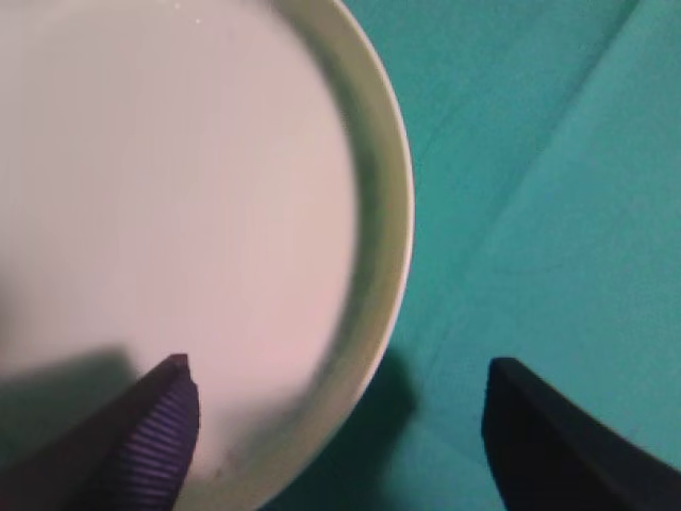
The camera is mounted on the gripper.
The depth at the spot at pixel column 662, row 212 is 0.17 m.
From the look of it, the spot at pixel column 586, row 121 is 0.17 m from the camera.
The camera sees the spot at pixel column 129, row 482 at a depth of 0.08 m.
The spot at pixel column 603, row 296 and the spot at pixel column 553, row 434 differ in depth, and the closer of them is the spot at pixel column 553, row 434.
